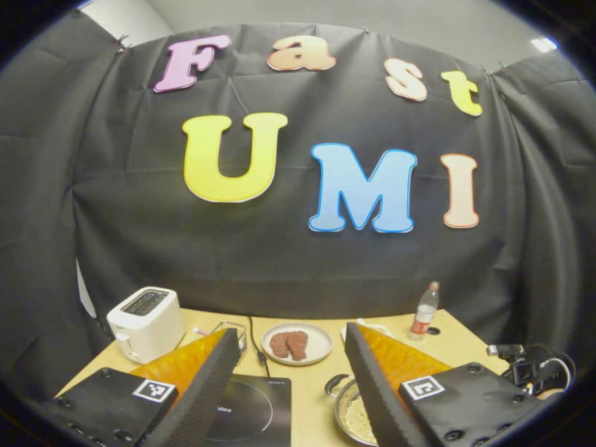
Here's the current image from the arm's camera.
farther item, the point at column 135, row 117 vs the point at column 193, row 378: the point at column 135, row 117
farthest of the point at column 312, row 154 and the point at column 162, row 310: the point at column 312, row 154
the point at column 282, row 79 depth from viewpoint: 60.3 cm
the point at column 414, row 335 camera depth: 56.9 cm
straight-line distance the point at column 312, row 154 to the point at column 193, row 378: 64.9 cm
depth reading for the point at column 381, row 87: 60.5 cm
